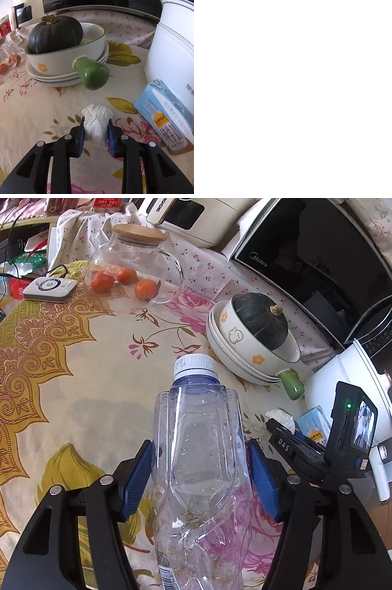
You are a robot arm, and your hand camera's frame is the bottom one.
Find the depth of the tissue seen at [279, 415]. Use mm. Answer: 271 millimeters
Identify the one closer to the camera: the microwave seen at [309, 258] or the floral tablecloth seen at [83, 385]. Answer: the floral tablecloth
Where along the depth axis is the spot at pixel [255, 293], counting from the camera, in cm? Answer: 24.1 centimeters
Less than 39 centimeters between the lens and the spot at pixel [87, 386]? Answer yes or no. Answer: yes
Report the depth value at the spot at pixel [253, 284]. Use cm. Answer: 34.7 centimeters
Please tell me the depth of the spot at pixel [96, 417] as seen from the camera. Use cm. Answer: 16.7 centimeters
